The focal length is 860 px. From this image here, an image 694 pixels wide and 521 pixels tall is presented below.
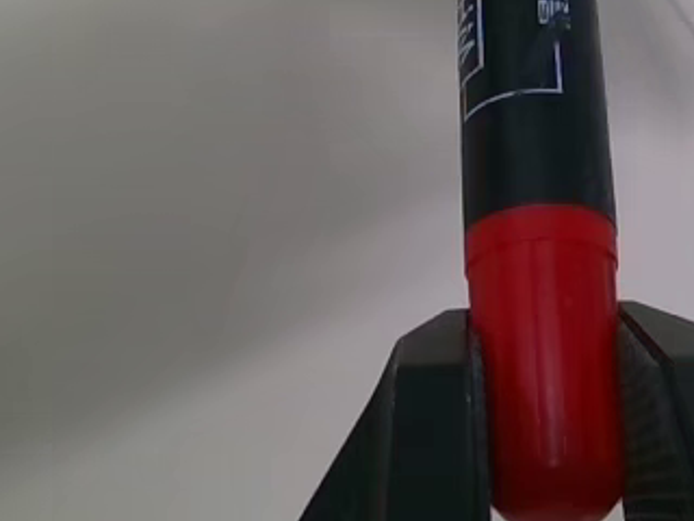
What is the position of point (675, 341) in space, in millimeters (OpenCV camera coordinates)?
(32, 8, 81)

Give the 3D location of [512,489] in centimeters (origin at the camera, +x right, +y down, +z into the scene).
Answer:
(1.7, 2.3, 8.4)

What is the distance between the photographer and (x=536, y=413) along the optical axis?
8.5 cm

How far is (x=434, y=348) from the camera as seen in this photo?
0.084m

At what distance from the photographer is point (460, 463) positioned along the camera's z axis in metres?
0.066

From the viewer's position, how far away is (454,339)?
0.087 m

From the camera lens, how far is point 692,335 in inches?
3.23

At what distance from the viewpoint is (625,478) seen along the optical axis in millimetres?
83

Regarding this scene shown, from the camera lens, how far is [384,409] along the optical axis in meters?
0.076

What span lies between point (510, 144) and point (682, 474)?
0.044m

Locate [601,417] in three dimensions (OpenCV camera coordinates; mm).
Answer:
(26, 16, 84)

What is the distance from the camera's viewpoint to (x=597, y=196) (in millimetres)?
94

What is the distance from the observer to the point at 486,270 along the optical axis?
0.307 feet
